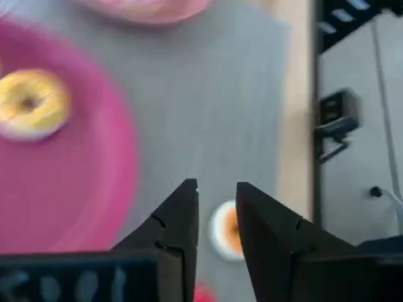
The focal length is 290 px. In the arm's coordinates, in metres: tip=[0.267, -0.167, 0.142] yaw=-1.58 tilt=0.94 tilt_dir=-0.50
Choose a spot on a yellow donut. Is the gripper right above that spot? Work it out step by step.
Yellow donut: at (25, 103)
Going straight down, the gripper lands at: (99, 240)
Error right in the image: about -0.075 m
Error up in the image: about 0.094 m
Image right, in the arm's axes = (cos(yaw), sin(yaw)) = (cos(-1.58), sin(-1.58)) = (-0.009, -1.000)
Image up, in the arm's axes = (-sin(yaw), cos(yaw)) = (1.000, -0.009)
Move = error right * image right + error up * image up = -0.075 * (-0.009, -1.000) + 0.094 * (1.000, -0.009) = (0.095, 0.074) m
Target = tip + move = (0.267, -0.167) + (0.095, 0.074) = (0.362, -0.093) m
Length of the move = sqrt(0.095^2 + 0.074^2) = 0.120 m
Lined up (within 0.02 m)? 0.120 >= 0.02, so no
